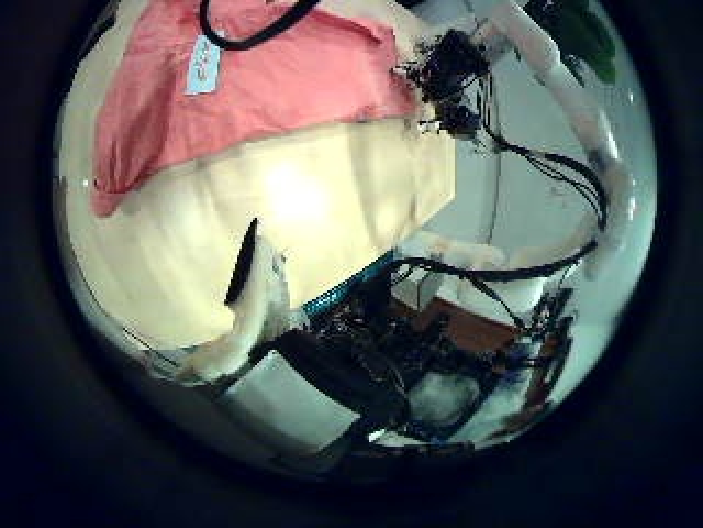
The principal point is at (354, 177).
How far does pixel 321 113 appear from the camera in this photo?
240 millimetres

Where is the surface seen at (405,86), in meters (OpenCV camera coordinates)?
(0.134, -0.238, 0.390)

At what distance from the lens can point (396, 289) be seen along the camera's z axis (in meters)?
1.25

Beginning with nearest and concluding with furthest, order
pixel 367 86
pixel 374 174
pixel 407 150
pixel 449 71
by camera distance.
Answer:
pixel 449 71 < pixel 367 86 < pixel 374 174 < pixel 407 150

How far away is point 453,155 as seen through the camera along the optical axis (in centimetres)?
64.9

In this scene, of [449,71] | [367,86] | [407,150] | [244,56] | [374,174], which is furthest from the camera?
[407,150]

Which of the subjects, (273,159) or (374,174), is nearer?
(273,159)

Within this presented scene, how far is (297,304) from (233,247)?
17.5 centimetres

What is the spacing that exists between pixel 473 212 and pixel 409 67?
45.44 inches

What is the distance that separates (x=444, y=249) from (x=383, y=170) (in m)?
0.28

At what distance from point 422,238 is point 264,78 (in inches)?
21.21

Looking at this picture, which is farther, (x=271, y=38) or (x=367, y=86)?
(x=367, y=86)

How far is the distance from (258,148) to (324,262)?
23.7 cm

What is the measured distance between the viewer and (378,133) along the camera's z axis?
0.36 metres

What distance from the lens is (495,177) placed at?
87.6 centimetres

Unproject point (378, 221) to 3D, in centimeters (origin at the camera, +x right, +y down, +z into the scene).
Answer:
(5.9, 10.1, 38.5)

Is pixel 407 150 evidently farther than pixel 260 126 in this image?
Yes

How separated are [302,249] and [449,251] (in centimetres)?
37.9

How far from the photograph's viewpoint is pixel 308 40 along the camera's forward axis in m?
0.22

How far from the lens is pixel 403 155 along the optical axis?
1.376 feet

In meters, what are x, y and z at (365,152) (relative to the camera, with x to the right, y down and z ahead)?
(0.024, -0.052, 0.339)

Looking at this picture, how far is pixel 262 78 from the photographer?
0.601ft

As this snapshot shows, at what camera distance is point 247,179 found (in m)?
0.21
